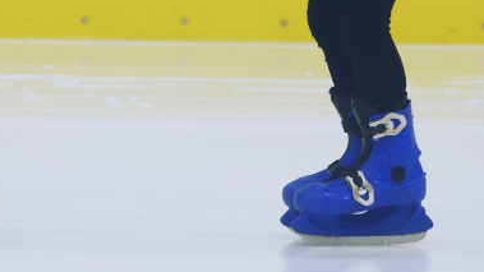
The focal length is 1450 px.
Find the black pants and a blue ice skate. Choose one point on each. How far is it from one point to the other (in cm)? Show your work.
Black pants: pixel (362, 5), depth ≈ 232.9 cm
Blue ice skate: pixel (369, 188), depth ≈ 230.1 cm
Difference in the image plane ≈ 29.1 cm
Depth difference = 232.9 − 230.1 = 2.8 cm
Distance = √(difference in the image plane² + depth difference²) = √(29.1² + 2.8²) = 29.2 cm
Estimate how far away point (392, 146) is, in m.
2.335
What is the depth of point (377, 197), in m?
2.303
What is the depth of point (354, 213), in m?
2.320
